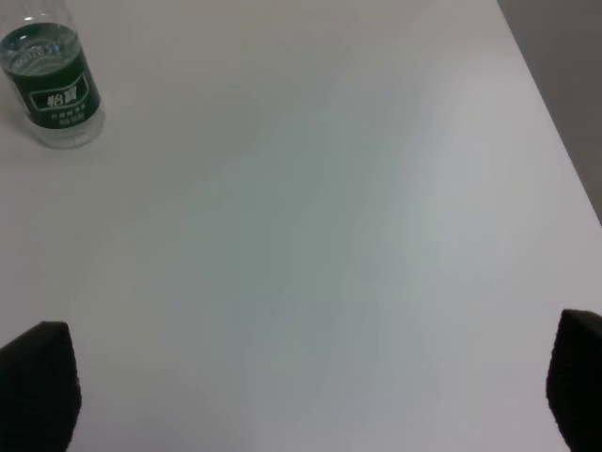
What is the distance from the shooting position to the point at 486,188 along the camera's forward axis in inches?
17.30

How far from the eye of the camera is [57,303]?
1.234 ft

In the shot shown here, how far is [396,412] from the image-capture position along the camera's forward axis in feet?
1.10

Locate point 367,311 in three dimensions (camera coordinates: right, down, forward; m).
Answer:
(0.045, 0.054, 0.375)

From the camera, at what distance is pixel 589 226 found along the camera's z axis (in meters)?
0.42

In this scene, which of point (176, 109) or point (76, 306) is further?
point (176, 109)

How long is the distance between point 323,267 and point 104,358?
0.15 metres

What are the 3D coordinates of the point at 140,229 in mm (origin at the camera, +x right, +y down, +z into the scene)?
(-115, 0, 413)

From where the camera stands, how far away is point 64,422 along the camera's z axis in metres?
0.11

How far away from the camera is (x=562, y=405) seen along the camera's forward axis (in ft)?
0.39

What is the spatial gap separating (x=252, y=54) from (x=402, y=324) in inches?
11.88

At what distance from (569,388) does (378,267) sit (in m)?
0.28

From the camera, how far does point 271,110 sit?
1.606ft

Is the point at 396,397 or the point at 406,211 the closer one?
the point at 396,397

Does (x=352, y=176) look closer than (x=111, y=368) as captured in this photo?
No

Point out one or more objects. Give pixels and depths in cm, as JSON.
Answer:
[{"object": "bottle", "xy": [54, 87], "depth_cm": 41.4}]

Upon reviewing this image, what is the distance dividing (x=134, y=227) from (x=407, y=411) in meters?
0.23

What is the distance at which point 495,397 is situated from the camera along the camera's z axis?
342 mm
